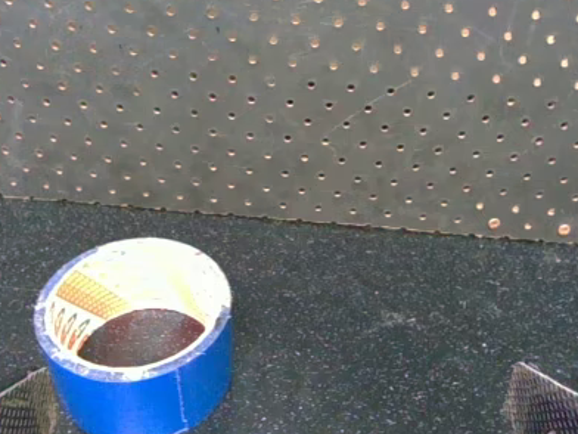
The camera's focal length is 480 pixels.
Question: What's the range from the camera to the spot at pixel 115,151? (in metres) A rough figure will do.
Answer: The camera depth at the spot at pixel 115,151 is 0.35 m.

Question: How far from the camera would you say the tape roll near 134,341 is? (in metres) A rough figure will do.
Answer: The tape roll near 134,341 has a depth from the camera of 0.27 m.

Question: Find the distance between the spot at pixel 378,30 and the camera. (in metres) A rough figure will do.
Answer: The camera's distance to the spot at pixel 378,30 comes out to 0.29 m.

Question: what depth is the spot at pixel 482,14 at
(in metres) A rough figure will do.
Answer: The camera sees the spot at pixel 482,14 at a depth of 0.28 m.

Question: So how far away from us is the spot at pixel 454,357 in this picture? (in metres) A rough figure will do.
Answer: In camera coordinates, the spot at pixel 454,357 has a depth of 0.27 m.

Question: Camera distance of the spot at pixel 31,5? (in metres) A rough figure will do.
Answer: From the lens, the spot at pixel 31,5 is about 0.30 m away.

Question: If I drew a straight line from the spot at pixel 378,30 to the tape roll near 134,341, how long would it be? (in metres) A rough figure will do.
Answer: The tape roll near 134,341 lies at a distance from the spot at pixel 378,30 of about 0.23 m.

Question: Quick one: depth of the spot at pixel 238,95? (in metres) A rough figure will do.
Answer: The spot at pixel 238,95 is at a depth of 0.32 m.

